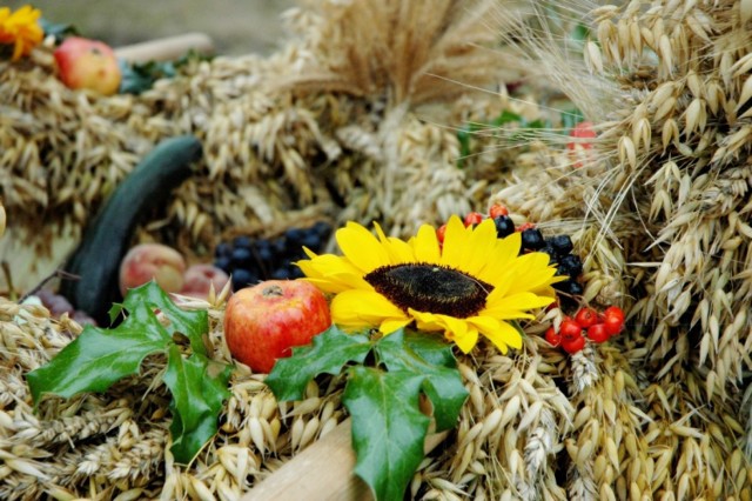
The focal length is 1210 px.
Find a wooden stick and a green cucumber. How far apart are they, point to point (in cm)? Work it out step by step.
Wooden stick: pixel (166, 48), depth ≈ 143.4 cm
Green cucumber: pixel (123, 225), depth ≈ 118.2 cm
Difference in the image plane ≈ 21.4 cm
Depth difference = 143.4 - 118.2 = 25.2 cm
Straight-line distance = √(difference in the image plane² + depth difference²) = √(21.4² + 25.2²) = 33.1 cm
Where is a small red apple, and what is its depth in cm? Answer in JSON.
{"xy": [273, 321], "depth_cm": 72.6}
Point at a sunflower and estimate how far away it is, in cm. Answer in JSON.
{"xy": [434, 282], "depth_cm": 74.3}
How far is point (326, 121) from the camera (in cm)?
127.2
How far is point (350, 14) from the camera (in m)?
1.20
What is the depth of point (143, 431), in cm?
70.7
